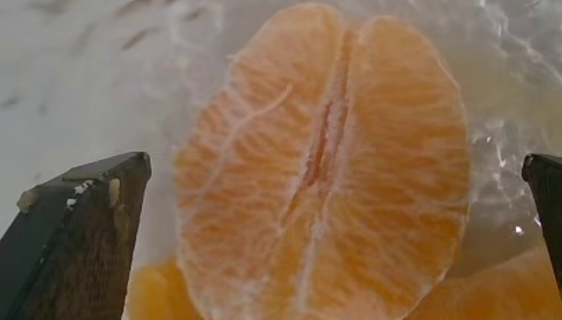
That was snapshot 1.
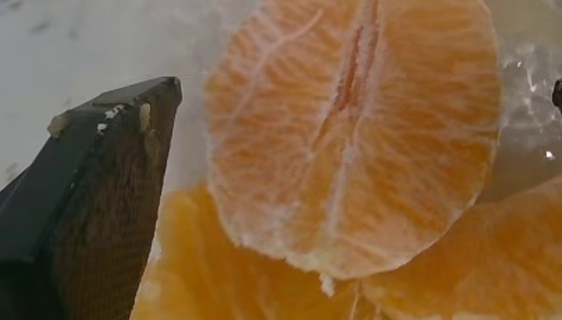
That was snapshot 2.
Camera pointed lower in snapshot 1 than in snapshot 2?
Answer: No
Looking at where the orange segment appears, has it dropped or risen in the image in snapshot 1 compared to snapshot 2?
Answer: Dropped
